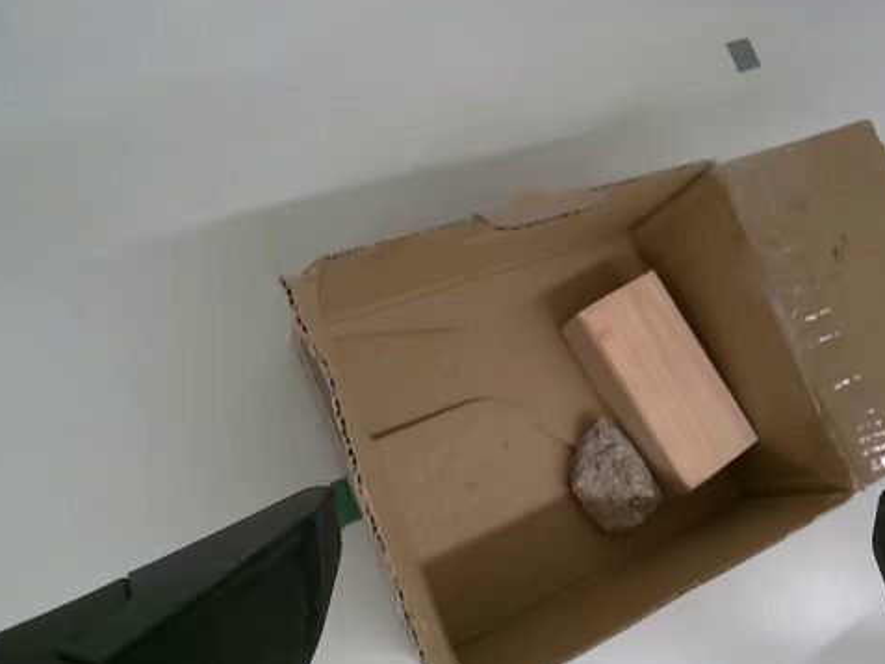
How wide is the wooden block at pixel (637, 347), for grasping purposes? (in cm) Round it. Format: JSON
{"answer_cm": 7}
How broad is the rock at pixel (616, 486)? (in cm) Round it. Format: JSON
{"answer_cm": 4}
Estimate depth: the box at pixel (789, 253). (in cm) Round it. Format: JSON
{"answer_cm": 38}
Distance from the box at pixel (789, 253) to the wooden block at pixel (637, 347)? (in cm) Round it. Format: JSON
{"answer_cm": 10}
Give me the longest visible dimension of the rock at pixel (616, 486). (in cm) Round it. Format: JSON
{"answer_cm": 6}
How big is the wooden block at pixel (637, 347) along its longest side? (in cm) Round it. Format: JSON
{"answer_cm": 12}
